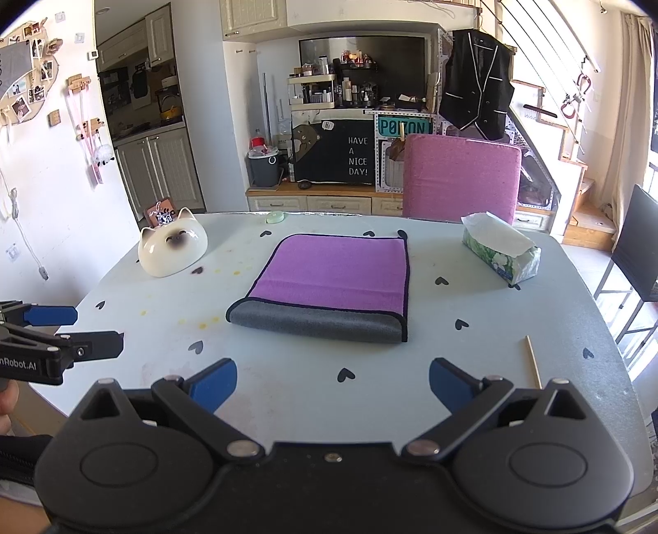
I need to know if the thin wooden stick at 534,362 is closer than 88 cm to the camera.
yes
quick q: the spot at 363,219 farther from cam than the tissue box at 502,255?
yes
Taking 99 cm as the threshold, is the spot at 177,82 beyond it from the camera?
yes
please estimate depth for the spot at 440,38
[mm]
1325
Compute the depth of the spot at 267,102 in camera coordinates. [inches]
87.1
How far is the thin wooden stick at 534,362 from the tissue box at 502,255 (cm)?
23.4
